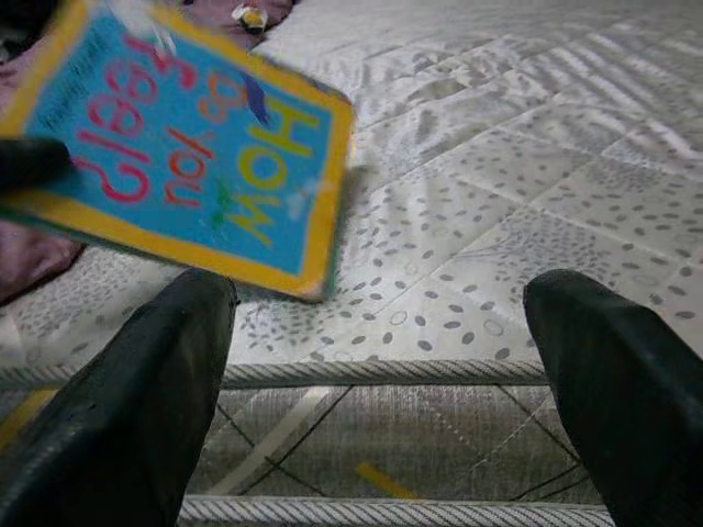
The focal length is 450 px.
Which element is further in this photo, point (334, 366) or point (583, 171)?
point (583, 171)

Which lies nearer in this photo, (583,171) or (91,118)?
(91,118)

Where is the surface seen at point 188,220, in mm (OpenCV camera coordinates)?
(-93, -22, 254)

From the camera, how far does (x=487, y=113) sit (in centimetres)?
44.3

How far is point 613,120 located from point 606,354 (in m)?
0.407

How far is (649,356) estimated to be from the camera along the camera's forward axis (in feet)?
0.213

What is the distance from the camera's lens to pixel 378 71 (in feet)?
1.925

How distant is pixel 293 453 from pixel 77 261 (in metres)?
0.212

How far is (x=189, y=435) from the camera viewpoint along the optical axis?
7.5 cm

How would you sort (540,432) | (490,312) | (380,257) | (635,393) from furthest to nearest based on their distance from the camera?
(380,257)
(490,312)
(540,432)
(635,393)

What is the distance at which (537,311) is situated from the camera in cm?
9.7

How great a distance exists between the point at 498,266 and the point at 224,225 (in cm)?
16.3

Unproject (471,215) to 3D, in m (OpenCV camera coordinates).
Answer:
(0.082, -0.030, 0.310)

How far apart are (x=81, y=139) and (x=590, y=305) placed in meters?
0.254

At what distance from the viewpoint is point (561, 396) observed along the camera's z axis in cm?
8.9

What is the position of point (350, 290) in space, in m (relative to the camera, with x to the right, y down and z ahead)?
(-0.001, 0.018, 0.264)

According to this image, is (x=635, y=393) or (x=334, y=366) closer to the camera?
(x=635, y=393)

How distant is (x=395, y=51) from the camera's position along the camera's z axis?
661 millimetres

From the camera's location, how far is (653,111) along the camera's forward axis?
1.341 feet

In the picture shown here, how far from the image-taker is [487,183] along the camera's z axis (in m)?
0.339

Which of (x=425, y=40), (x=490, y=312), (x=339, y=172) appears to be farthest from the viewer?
(x=425, y=40)

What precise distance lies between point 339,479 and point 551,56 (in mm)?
569

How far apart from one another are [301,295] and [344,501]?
110 millimetres
